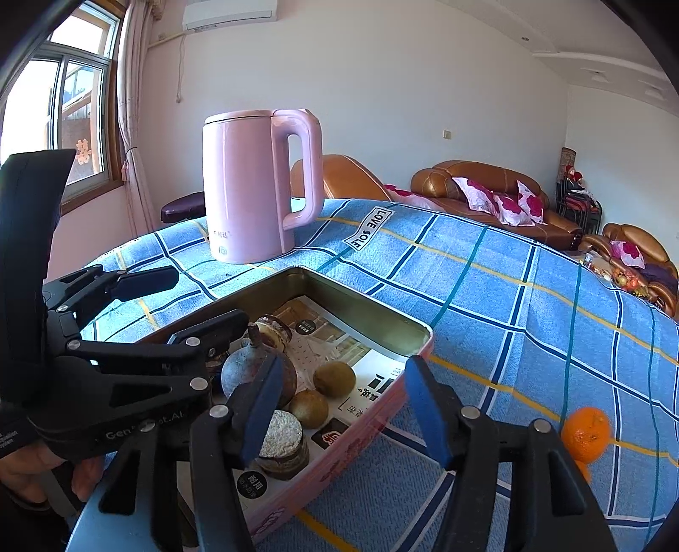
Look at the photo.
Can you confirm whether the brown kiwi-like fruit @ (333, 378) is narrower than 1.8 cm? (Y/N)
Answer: N
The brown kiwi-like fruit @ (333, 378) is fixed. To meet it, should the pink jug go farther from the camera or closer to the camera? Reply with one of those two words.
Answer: closer
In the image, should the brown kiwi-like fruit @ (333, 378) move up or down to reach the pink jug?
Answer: up
